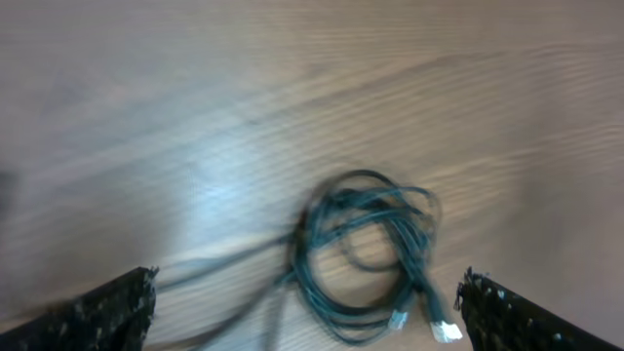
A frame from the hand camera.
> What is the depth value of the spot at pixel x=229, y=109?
24.1 cm
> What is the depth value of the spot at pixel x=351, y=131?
28.3 cm
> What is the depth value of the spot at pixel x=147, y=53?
22.2 cm
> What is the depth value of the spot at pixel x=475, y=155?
34.7 cm
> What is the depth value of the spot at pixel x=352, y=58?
29.4 cm
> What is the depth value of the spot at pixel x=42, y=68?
19.5 cm
